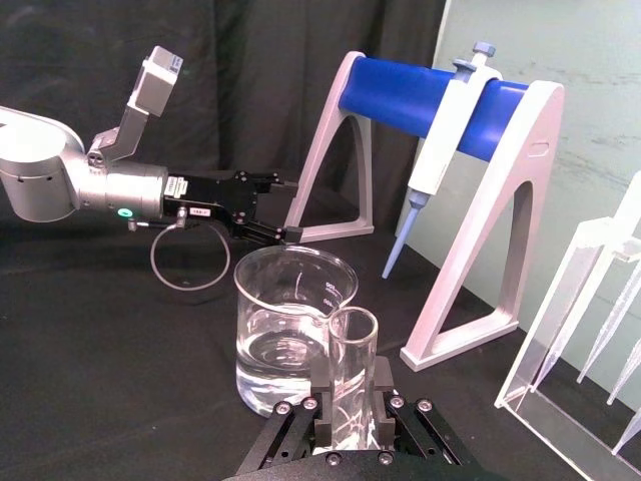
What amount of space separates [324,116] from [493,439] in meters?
0.428

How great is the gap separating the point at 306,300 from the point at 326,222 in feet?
1.131

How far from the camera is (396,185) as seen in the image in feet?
3.402

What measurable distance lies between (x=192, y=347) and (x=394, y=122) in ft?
1.061

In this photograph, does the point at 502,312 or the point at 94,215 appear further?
the point at 94,215

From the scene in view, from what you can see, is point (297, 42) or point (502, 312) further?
point (297, 42)

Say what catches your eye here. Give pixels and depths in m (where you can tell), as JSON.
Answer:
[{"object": "test tube", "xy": [351, 377], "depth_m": 0.134}, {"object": "beaker", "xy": [289, 326]}]

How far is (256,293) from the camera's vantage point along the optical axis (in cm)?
32.9

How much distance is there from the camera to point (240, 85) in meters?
0.813

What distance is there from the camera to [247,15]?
29.73 inches

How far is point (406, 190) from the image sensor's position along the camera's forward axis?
1.055 meters

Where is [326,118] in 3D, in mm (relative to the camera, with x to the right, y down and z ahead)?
(9, -169, 543)

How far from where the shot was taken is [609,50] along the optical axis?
0.612 m

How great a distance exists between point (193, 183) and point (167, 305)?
0.137 metres

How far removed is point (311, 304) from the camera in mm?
359

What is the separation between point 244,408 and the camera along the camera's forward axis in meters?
0.333

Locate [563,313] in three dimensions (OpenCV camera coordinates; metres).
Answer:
(0.201, 0.059, 0.323)
